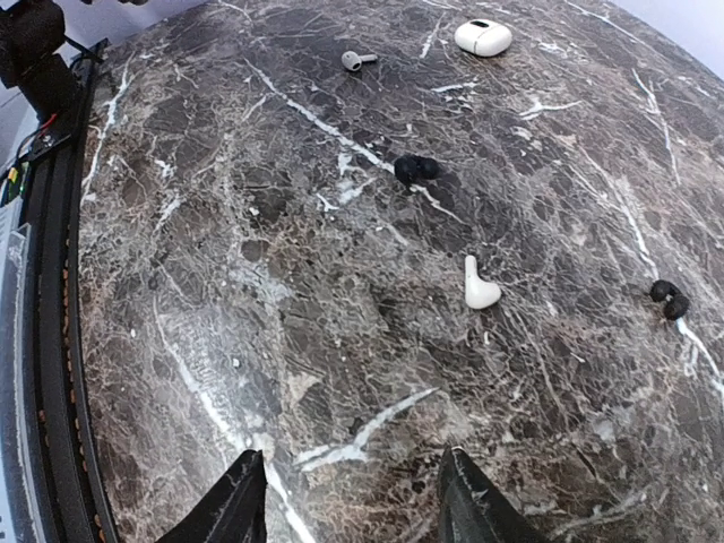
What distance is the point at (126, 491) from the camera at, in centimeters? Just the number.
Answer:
15.5
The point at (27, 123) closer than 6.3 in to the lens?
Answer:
No.
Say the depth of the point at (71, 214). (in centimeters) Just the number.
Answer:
25.9
